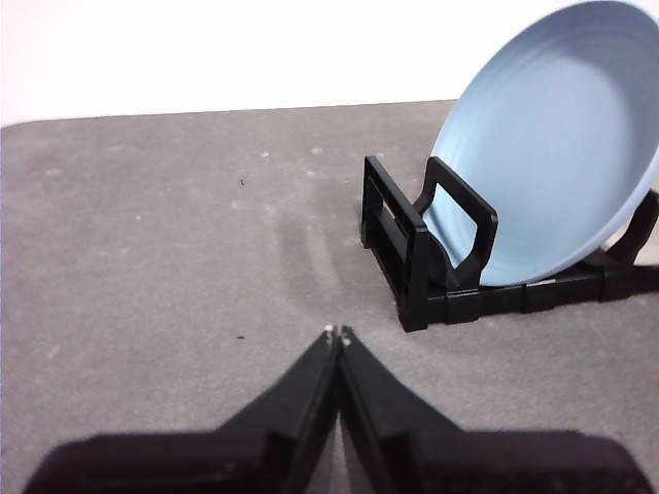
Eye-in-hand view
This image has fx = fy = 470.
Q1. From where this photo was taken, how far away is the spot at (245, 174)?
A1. 530 millimeters

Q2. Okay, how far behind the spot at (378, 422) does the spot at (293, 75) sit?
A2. 666 millimeters

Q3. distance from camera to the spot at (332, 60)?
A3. 746 millimeters

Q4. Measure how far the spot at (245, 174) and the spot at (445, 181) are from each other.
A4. 260 millimeters

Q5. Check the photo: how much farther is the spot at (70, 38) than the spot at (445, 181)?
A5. 312 millimeters

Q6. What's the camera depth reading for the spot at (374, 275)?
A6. 364 millimeters

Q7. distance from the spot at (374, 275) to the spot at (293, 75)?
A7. 495 millimeters

